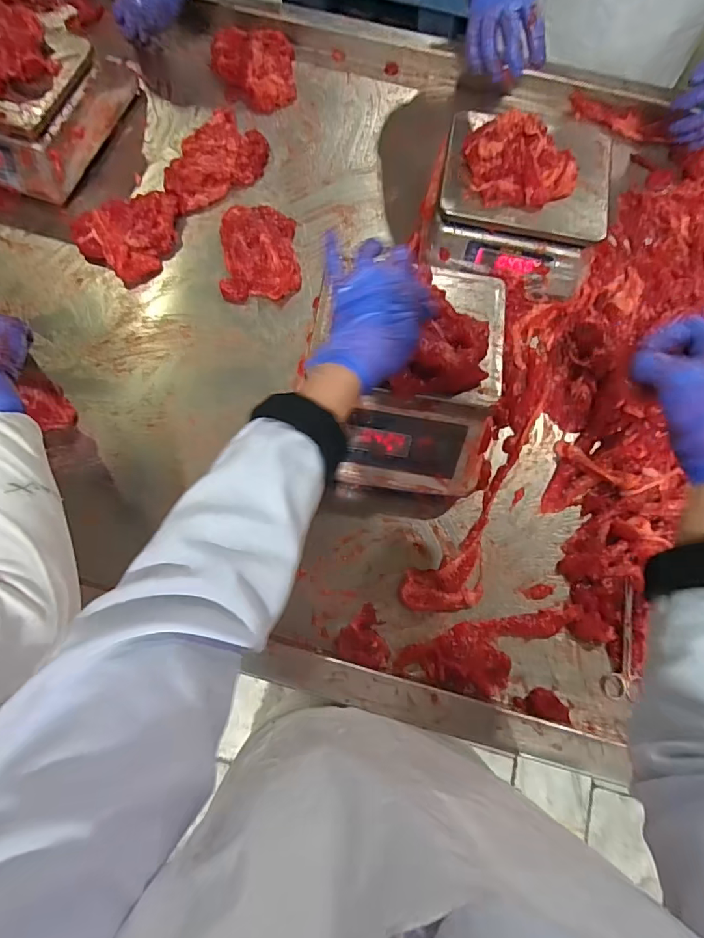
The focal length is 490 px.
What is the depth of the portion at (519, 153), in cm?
63.6
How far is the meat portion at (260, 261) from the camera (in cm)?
71.9
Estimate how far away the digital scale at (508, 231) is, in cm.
70.5
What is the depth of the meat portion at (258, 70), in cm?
83.0
